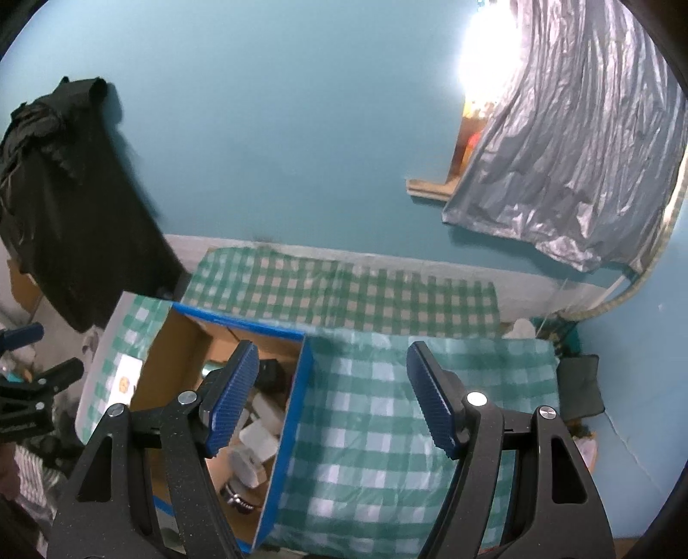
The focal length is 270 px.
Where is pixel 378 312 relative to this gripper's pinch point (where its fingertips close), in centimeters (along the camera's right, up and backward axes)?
(14.7, -7.6, -72.1)

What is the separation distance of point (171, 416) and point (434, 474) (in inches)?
15.86

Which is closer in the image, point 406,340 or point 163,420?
point 163,420

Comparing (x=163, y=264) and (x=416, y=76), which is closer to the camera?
(x=416, y=76)

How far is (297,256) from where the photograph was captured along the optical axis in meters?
0.978

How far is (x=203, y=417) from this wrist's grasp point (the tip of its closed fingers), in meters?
0.075

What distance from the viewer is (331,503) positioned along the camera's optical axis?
0.934 feet

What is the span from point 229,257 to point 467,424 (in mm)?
1034

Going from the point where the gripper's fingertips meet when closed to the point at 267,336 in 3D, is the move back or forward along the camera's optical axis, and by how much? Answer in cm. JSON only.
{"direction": "forward", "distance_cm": 23.5}

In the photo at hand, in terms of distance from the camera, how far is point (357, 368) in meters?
0.414

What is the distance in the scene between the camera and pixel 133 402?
0.271 m

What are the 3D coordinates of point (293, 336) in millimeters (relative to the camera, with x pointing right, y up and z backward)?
(-52, -76, -344)

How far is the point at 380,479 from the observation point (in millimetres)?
305

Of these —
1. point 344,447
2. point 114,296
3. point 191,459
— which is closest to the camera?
point 191,459

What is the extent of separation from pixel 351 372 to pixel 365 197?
496 millimetres

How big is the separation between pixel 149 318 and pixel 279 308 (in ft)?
1.527

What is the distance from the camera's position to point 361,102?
49.9cm

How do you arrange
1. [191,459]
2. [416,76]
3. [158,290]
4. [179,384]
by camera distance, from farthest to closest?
1. [158,290]
2. [416,76]
3. [179,384]
4. [191,459]

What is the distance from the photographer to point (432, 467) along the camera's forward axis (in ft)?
1.009

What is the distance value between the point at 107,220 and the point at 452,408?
3.611ft

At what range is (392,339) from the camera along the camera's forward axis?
1.443 ft

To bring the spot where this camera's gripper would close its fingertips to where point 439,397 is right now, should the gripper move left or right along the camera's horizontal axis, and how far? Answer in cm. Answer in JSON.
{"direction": "right", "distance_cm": 3.6}

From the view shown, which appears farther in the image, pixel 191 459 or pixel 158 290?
pixel 158 290

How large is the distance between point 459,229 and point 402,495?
2.348 feet

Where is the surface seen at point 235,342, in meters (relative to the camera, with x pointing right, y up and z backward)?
(-0.168, -0.110, -0.429)

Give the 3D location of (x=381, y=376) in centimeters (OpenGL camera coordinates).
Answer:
(7.9, -16.0, -40.4)

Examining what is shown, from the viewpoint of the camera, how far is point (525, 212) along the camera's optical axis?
0.575 meters
